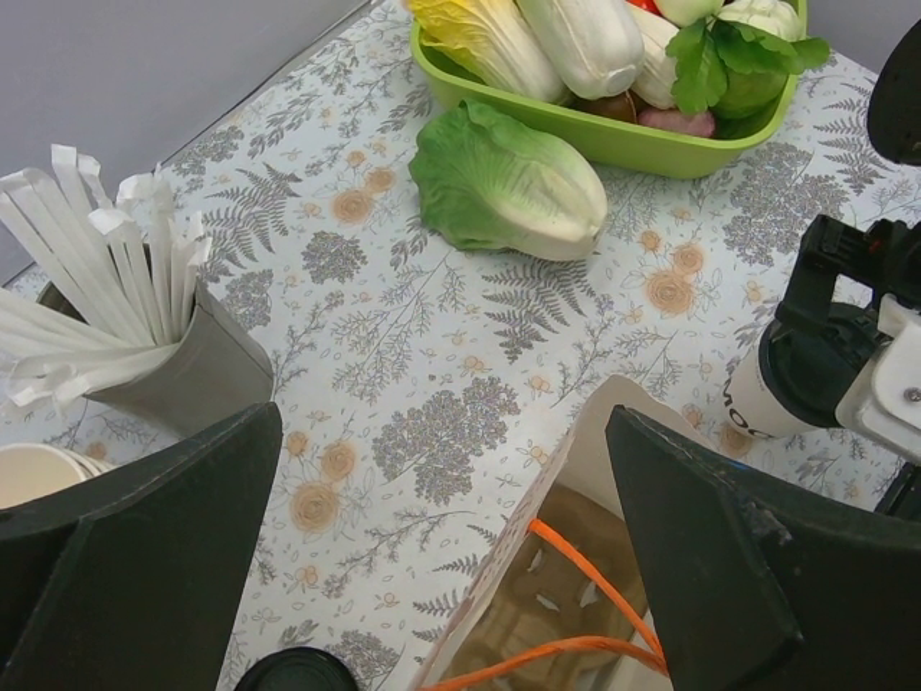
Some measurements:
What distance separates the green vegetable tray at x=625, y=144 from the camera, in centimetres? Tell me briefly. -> 51.1cm or so.
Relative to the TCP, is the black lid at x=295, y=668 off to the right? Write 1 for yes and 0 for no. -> 0
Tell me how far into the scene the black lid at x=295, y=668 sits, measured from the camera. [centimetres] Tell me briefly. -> 39.7cm from the camera.
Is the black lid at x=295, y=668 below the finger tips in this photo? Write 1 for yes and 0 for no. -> 1.
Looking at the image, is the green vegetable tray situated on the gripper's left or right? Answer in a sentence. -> It's right for the green vegetable tray.
